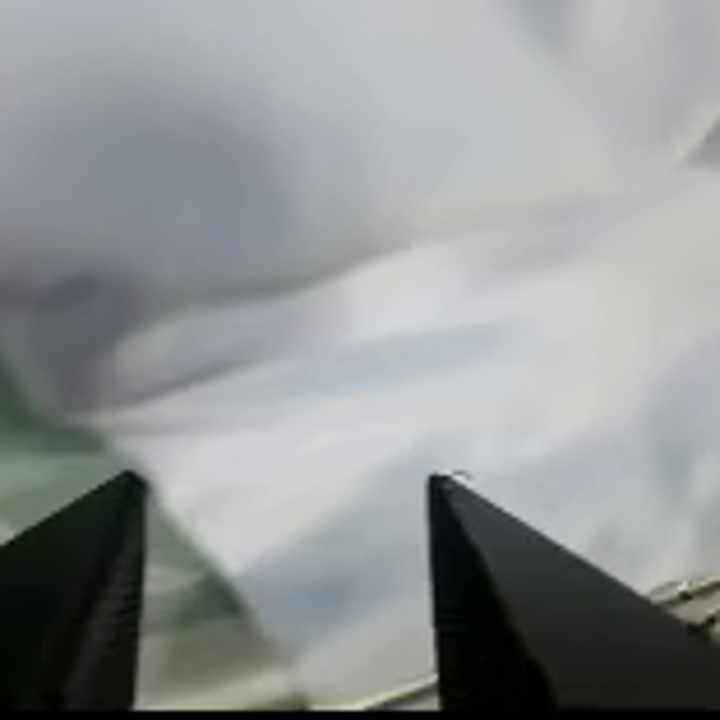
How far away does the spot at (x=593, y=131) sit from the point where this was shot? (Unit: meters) 0.184 m.
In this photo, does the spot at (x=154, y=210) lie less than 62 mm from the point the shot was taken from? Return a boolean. False
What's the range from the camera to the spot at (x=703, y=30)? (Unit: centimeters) 18.0 cm.
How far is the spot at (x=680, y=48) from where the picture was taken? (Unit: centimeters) 18.0 cm.
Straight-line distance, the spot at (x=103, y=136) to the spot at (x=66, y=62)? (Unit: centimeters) 1.2 cm.
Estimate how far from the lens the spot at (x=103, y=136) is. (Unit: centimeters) 13.3 cm.
